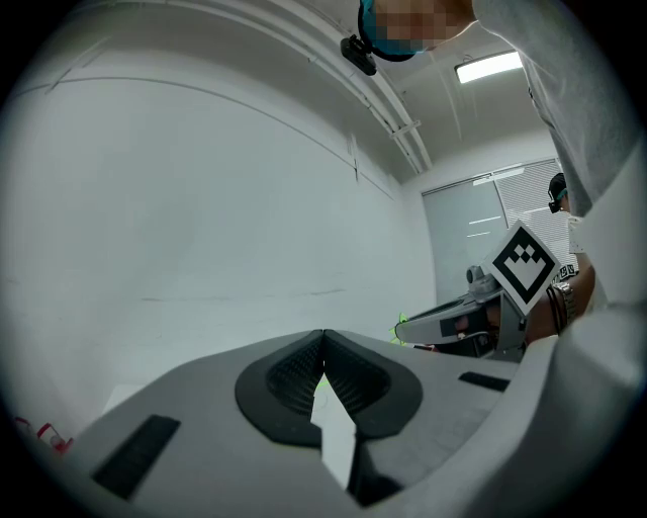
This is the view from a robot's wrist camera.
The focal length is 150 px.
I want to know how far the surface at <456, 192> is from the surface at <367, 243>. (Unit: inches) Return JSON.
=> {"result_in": 64.3}
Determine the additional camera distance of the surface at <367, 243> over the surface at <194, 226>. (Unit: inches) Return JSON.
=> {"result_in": 29.2}
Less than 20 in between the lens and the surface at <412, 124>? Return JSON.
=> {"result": false}
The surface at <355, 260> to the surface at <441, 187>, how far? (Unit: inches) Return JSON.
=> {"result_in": 72.0}
